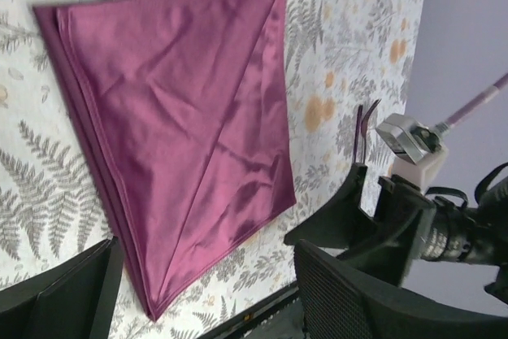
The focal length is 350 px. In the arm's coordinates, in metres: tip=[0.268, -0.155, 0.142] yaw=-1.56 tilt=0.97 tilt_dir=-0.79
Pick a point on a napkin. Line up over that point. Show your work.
Napkin: pixel (189, 122)
Spot straight below the gripper: (68, 191)
Offset right in the picture ≈ 0.107 m
Offset up in the picture ≈ 0.043 m
Picture right, in the arm's axes = (cos(yaw), sin(yaw)) = (cos(-1.56), sin(-1.56)) = (0.011, -1.000)
Picture up, in the arm's axes = (-sin(yaw), cos(yaw)) = (1.000, 0.011)
Move = offset right × picture right + offset up × picture up = 0.107 × (0.011, -1.000) + 0.043 × (1.000, 0.011) = (0.044, -0.107) m
Target = tip + move = (0.268, -0.155) + (0.044, -0.107) = (0.312, -0.262) m
Distance to move = √(0.044² + (-0.107)²) = 0.116 m
Already lined up (within 0.02 m)? 0.116 ≥ 0.02, so no
